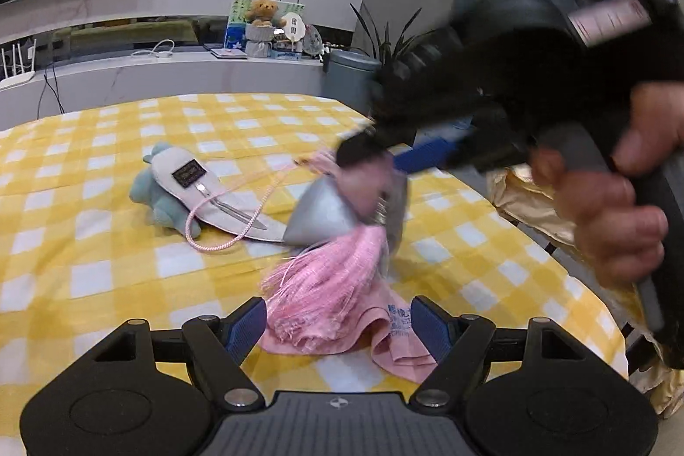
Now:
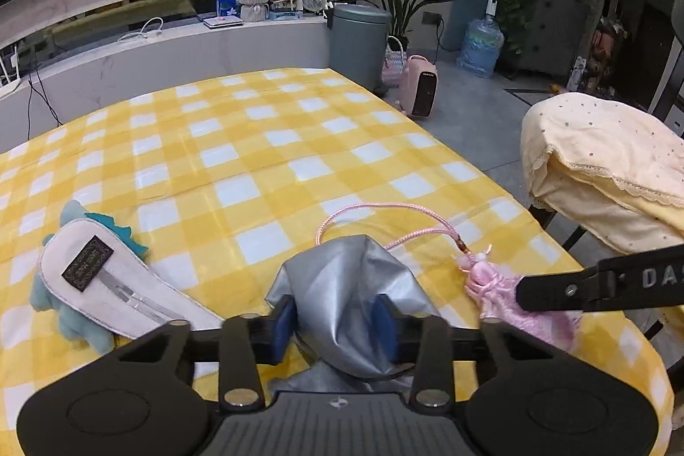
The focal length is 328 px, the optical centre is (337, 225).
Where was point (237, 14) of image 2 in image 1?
[242, 48]
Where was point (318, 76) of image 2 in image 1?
[328, 104]
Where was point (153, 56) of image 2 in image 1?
[163, 75]
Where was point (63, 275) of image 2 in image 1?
[172, 174]
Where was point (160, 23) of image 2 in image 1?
[172, 46]
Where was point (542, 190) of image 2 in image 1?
[502, 201]
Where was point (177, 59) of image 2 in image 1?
[184, 82]
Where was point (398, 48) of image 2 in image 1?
hidden
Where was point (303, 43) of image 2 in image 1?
[299, 83]
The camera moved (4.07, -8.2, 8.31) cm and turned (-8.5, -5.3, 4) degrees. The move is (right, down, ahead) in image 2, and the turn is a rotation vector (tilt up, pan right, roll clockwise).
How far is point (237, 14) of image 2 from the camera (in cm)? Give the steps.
Match in image 1: (242, 48)
Lens distortion: too large to triangulate
Estimated depth ≈ 117.4 cm
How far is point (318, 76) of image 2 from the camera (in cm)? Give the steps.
Match in image 1: (328, 104)
Lens distortion: too large to triangulate
Estimated depth ≈ 40.9 cm
